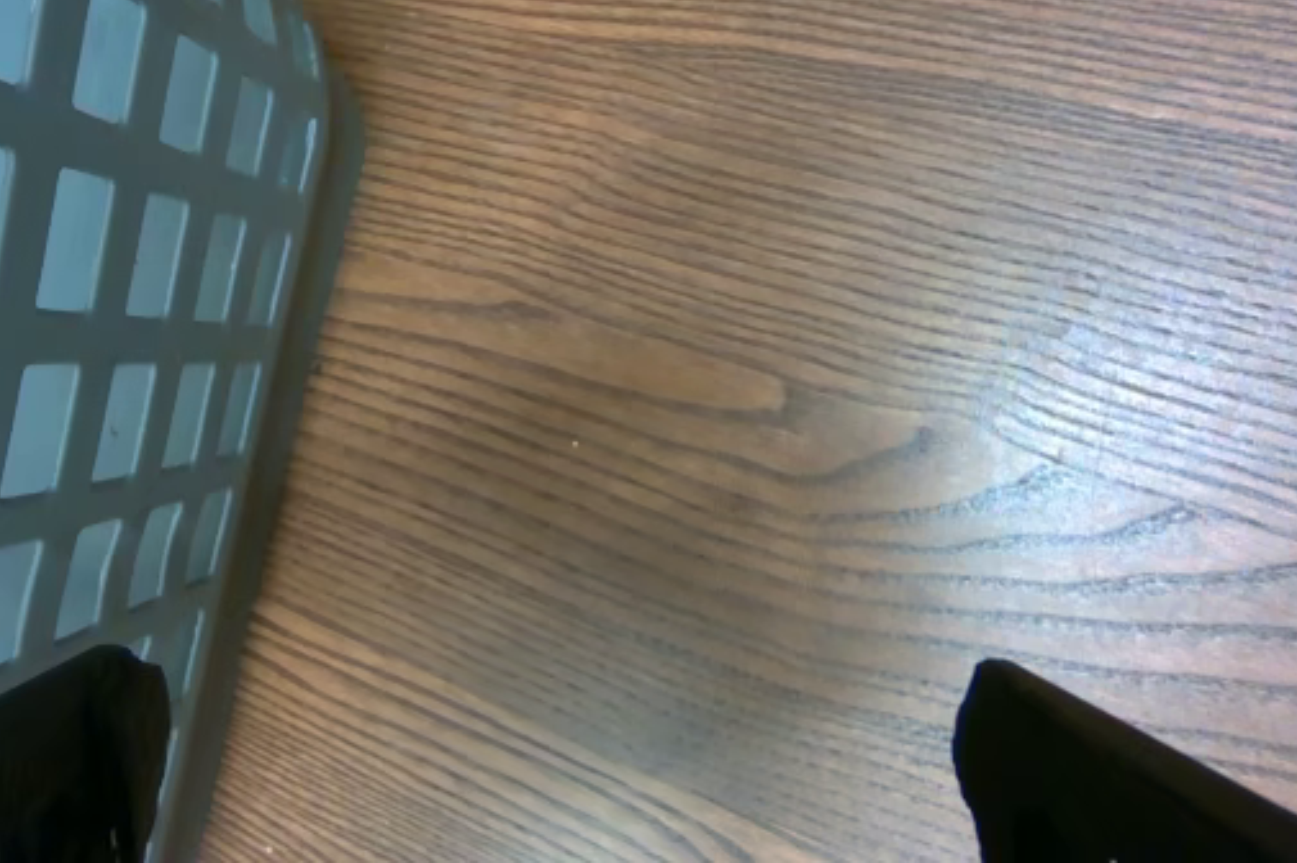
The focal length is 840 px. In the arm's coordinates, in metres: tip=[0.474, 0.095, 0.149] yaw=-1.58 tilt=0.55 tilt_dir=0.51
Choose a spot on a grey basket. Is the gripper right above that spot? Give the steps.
Grey basket: at (44, 119)
Where the gripper would land: (701, 529)
Error right in the picture ≈ -0.094 m
Error up in the picture ≈ 0.081 m
Picture right, in the arm's axes = (cos(yaw), sin(yaw)) = (cos(-1.58), sin(-1.58)) = (-0.009, -1.000)
Picture up, in the arm's axes = (-sin(yaw), cos(yaw)) = (1.000, -0.009)
Move = error right × picture right + error up × picture up = -0.094 × (-0.009, -1.000) + 0.081 × (1.000, -0.009) = (0.082, 0.093) m
New position = tip + move = (0.474, 0.095) + (0.082, 0.093) = (0.556, 0.188) m
Distance to move = √(0.082² + 0.093²) = 0.124 m
Lined up (within 0.02 m)? 0.124 ≥ 0.02, so no
